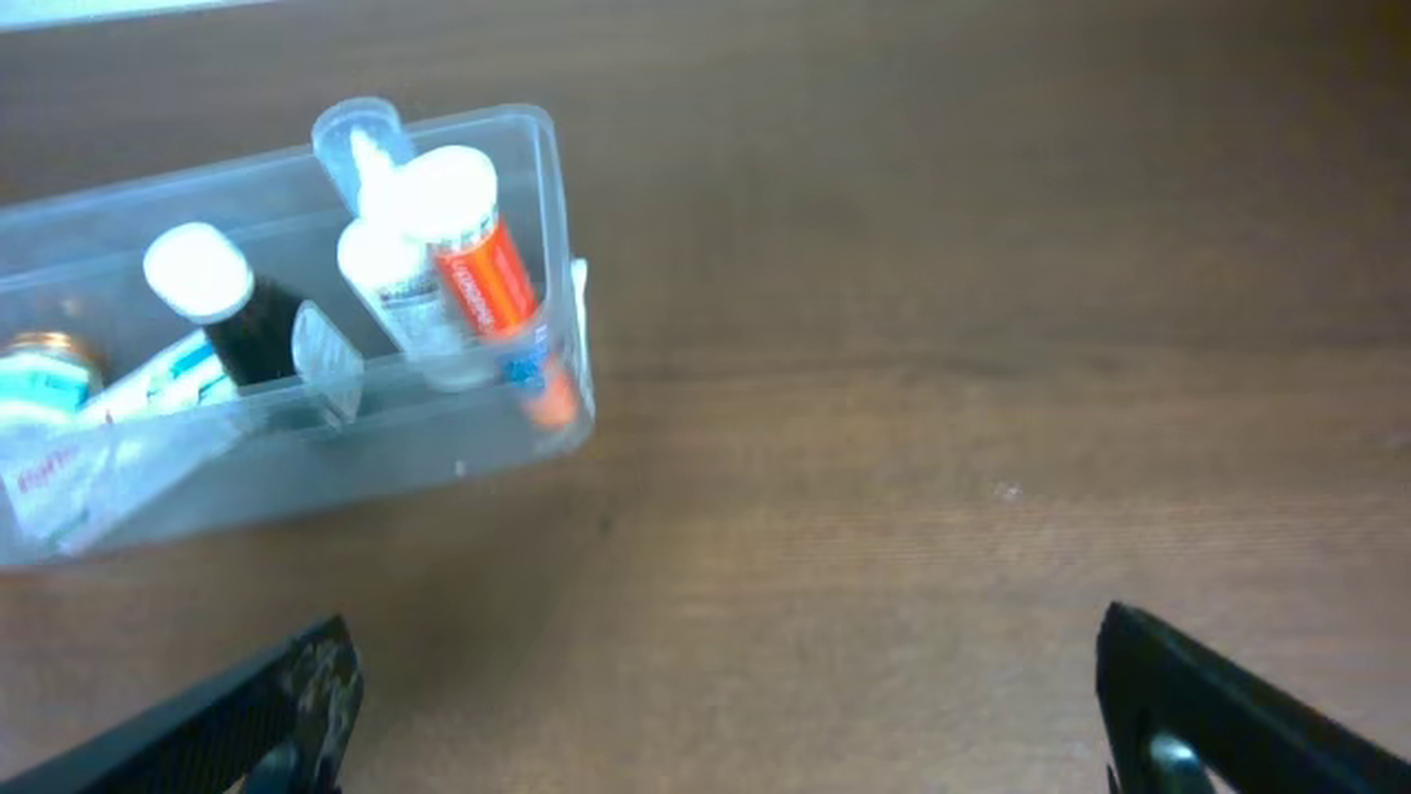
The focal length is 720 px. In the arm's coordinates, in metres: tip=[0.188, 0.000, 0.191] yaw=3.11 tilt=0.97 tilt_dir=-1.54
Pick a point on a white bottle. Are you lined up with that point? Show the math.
White bottle: pixel (384, 263)
Where the gripper would land if it went straight down: (748, 763)
Error right in the image ≈ -0.134 m
Error up in the image ≈ 0.166 m
Image right, in the arm's axes = (cos(yaw), sin(yaw)) = (cos(3.11), sin(3.11)) = (-1.000, 0.032)
Image up, in the arm's axes = (-sin(yaw), cos(yaw)) = (-0.032, -1.000)
Move = error right × image right + error up × image up = -0.134 × (-1.000, 0.032) + 0.166 × (-0.032, -1.000) = (0.129, -0.170) m
Goal = tip + move = (0.188, 0.000) + (0.129, -0.170) = (0.317, -0.170) m
Distance to move = √(0.129² + (-0.170)²) = 0.213 m
Lined up (within 0.02 m)? 0.213 ≥ 0.02, so no
